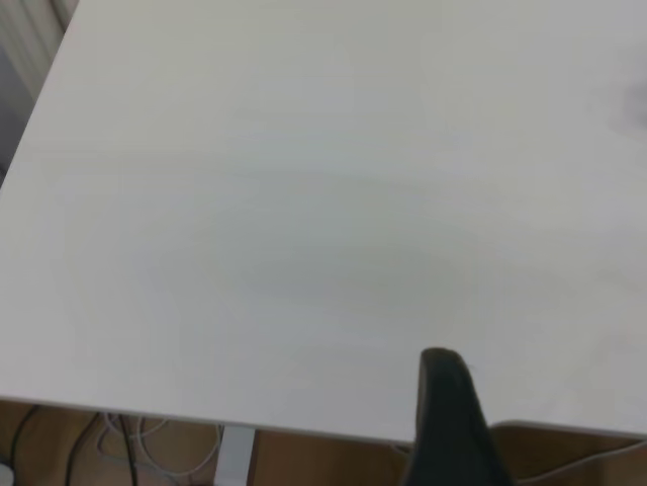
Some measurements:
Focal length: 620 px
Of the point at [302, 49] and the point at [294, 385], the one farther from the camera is the point at [302, 49].
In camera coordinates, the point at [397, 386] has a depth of 479 mm.
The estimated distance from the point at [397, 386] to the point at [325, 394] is 56 mm.
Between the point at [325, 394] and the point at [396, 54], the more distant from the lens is the point at [396, 54].
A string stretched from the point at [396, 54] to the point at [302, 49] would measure 95 mm.
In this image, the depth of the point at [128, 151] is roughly 581 mm.
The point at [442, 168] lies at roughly 565 mm from the camera.
